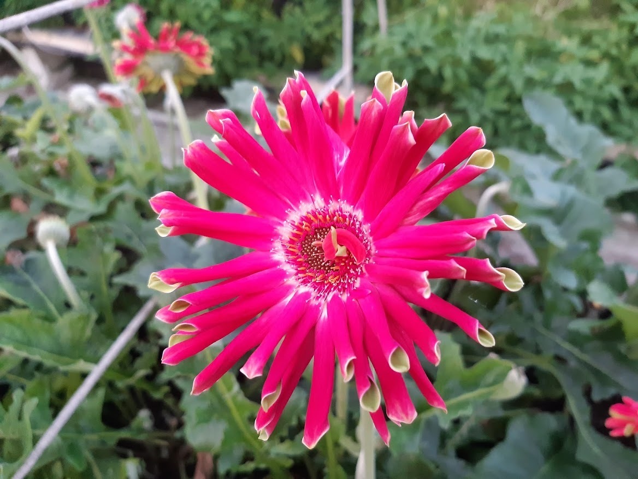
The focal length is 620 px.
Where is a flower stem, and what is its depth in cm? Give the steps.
Pixel: (184, 133)
Edge pixels: (166, 69), (205, 208)
Apparent size = √((205 − 166)² + (208 − 69)²) = 144 px
Actual size ≈ 6.5 cm
Depth = focal length × actual size / apparent size = 620 × 6.5 / 144 = 28.0 cm
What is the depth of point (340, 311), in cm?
16.1
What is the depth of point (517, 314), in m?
0.270
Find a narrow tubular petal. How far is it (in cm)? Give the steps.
Pixel: (319, 386)
Edge pixels: (313, 447), (326, 317)
Apparent size = √((326 − 313)² + (447 − 317)²) = 131 px
Actual size ≈ 3.2 cm
Depth = focal length × actual size / apparent size = 620 × 3.2 / 131 = 15.1 cm
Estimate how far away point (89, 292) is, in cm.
28.5
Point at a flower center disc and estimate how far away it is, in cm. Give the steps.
Pixel: (313, 253)
Edge pixels: (314, 208), (334, 291)
Apparent size = √((334 − 314)² + (291 − 208)²) = 85 px
Actual size ≈ 2.4 cm
Depth = focal length × actual size / apparent size = 620 × 2.4 / 85 = 17.5 cm
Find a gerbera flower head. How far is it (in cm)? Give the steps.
Pixel: (327, 253)
Edge pixels: (255, 426), (406, 84)
Apparent size = √((406 − 255)² + (426 − 84)²) = 374 px
Actual size ≈ 9.5 cm
Depth = focal length × actual size / apparent size = 620 × 9.5 / 374 = 15.7 cm
